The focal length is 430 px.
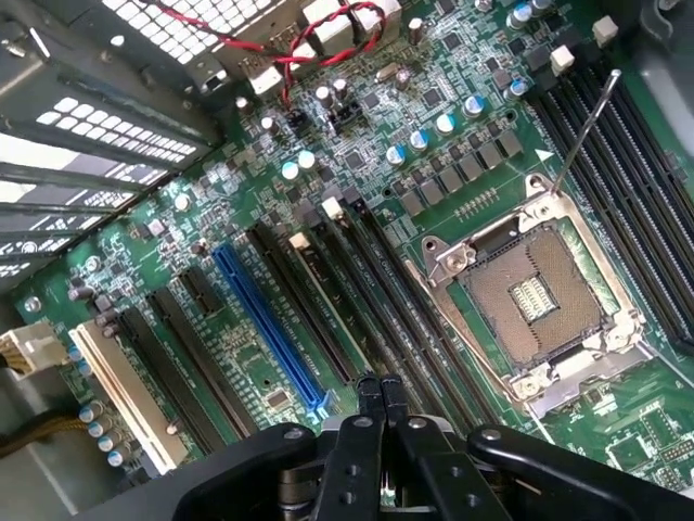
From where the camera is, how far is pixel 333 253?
0.668ft

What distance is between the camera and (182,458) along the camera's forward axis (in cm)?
21.9

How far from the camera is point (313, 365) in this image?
216 millimetres

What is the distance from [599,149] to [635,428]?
5.32 inches

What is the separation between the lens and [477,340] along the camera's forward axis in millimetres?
207

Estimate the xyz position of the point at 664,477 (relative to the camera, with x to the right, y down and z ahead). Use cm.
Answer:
(15.5, 10.3, 20.6)

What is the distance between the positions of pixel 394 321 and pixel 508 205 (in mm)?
77

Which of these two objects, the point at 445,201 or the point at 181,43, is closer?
the point at 181,43

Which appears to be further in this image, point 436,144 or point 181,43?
point 436,144

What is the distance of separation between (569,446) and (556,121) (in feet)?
0.512

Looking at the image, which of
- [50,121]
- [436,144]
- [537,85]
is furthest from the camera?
[436,144]

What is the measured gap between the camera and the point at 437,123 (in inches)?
7.54

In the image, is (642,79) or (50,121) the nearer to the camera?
(50,121)

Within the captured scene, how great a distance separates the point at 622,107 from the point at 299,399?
20.5cm

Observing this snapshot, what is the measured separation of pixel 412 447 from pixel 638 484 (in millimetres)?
44

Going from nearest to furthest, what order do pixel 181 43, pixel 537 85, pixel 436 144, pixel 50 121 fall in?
pixel 50 121 < pixel 181 43 < pixel 537 85 < pixel 436 144

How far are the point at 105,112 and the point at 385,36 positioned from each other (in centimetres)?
12.1

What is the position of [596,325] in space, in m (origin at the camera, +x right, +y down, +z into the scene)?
(0.118, 0.028, 0.200)

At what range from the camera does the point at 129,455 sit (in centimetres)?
22.7

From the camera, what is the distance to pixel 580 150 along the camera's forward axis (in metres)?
0.195

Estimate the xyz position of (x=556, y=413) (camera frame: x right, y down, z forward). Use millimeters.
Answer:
(103, 72, 208)

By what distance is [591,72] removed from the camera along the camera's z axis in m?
0.189

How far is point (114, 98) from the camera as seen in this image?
0.129 metres
